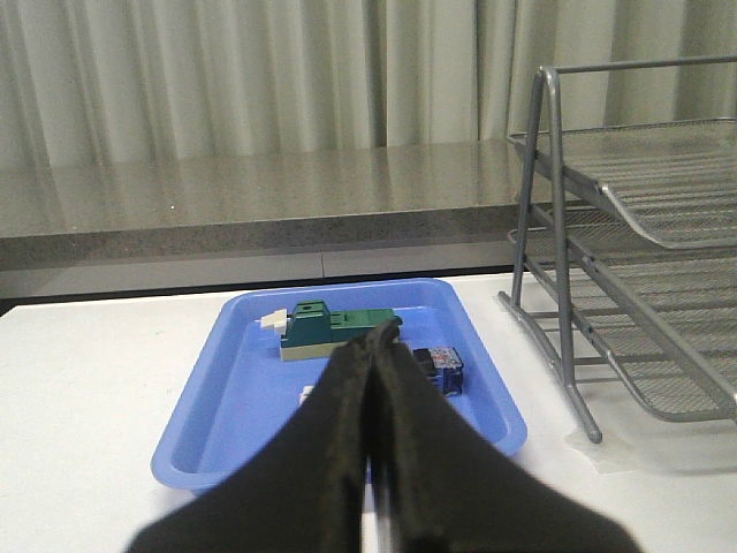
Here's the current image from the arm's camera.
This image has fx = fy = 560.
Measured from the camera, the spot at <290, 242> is 73.8 cm away.
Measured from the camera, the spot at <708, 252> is 38.0 cm away.
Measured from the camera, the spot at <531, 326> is 56.4 cm away.
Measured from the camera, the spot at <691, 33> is 120.4 cm away.
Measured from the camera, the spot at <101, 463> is 43.9 cm away.
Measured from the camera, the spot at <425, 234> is 73.8 cm away.
